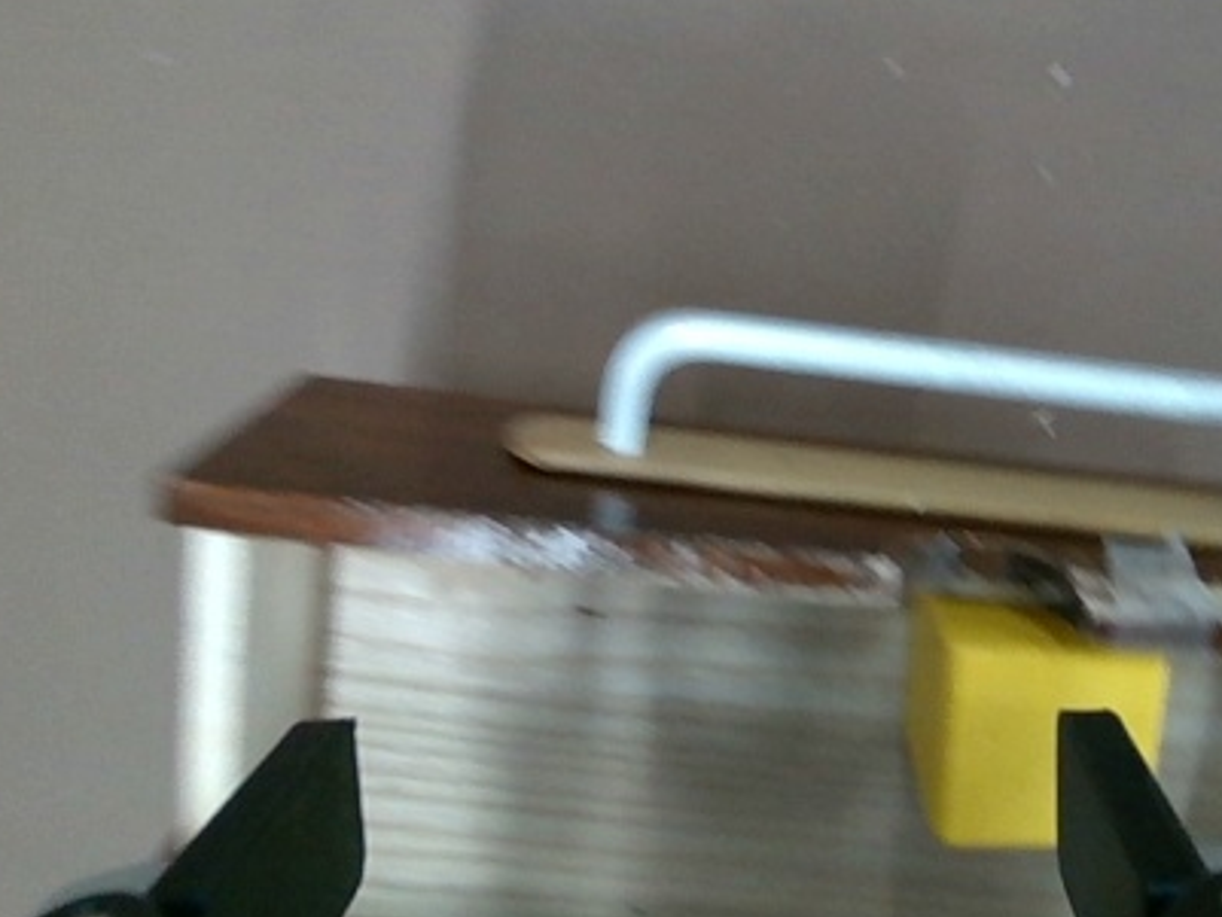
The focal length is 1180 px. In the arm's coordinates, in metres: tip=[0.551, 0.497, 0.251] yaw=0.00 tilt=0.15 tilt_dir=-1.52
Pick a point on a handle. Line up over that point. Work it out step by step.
Handle: at (678, 339)
Where the gripper would land: (729, 497)
Offset right in the picture ≈ -0.011 m
Offset up in the picture ≈ 0.027 m
Picture right, in the arm's axes = (cos(yaw), sin(yaw)) = (cos(0.00), sin(0.00)) = (1.000, 0.000)
Picture up, in the arm's axes = (-sin(yaw), cos(yaw)) = (0.000, 1.000)
Move = offset right * picture right + offset up * picture up = -0.011 * (1.000, 0.000) + 0.027 * (0.000, 1.000) = (-0.011, 0.027) m
Goal = tip + move = (0.551, 0.497) + (-0.011, 0.027) = (0.540, 0.524) m
Distance to move = sqrt((-0.011)^2 + 0.027^2) = 0.029 m
Already lined up (within 0.02 m)? 0.029 >= 0.02, so no
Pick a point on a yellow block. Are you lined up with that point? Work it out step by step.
Yellow block: at (998, 668)
Where the gripper would land: (729, 497)
Offset right in the picture ≈ 0.054 m
Offset up in the picture ≈ -0.034 m
Picture right, in the arm's axes = (cos(yaw), sin(yaw)) = (cos(0.00), sin(0.00)) = (1.000, 0.000)
Picture up, in the arm's axes = (-sin(yaw), cos(yaw)) = (0.000, 1.000)
Move = offset right * picture right + offset up * picture up = 0.054 * (1.000, 0.000) + (-0.034) * (0.000, 1.000) = (0.054, -0.034) m
Goal = tip + move = (0.551, 0.497) + (0.054, -0.034) = (0.605, 0.463) m
Distance to move = sqrt(0.054^2 + (-0.034)^2) = 0.064 m
Lined up (within 0.02 m)? 0.064 >= 0.02, so no
